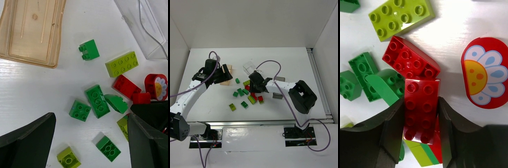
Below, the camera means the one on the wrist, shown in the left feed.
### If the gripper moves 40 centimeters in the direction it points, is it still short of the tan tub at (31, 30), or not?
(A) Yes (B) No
B

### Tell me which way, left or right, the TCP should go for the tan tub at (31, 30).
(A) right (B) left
B

